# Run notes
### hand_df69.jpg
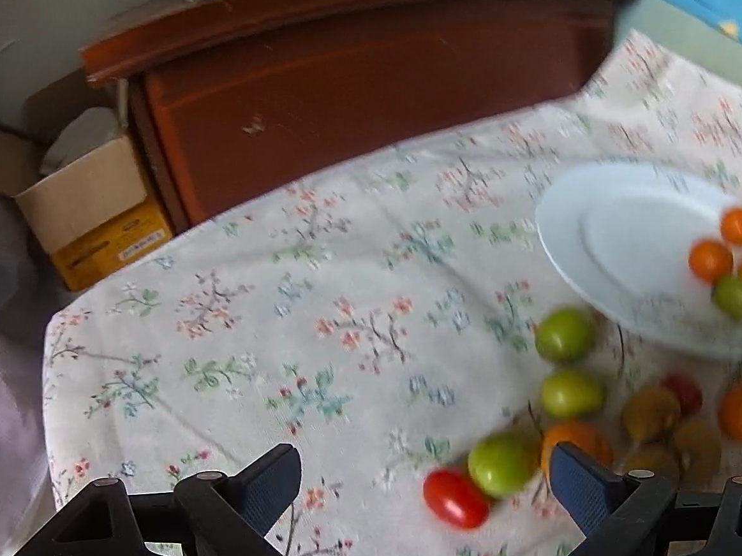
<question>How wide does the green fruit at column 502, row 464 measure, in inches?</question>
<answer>1.1 inches.</answer>
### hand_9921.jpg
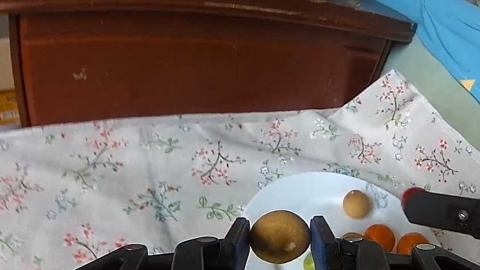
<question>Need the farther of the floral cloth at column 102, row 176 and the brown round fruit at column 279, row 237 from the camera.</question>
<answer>The floral cloth.</answer>
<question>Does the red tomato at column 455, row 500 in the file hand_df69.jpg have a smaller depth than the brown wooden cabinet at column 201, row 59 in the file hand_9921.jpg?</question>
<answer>Yes.</answer>
